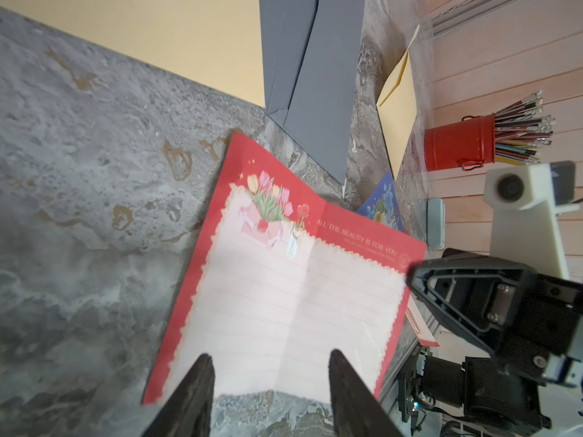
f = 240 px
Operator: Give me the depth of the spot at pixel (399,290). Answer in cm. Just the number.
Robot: 18.3
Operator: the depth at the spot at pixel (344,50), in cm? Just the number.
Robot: 24.3
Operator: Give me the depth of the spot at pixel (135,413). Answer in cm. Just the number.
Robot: 8.9
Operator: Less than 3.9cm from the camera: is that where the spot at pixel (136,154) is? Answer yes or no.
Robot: no
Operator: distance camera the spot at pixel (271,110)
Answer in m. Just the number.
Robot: 0.157
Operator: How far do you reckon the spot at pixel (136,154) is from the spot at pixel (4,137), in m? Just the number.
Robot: 0.035
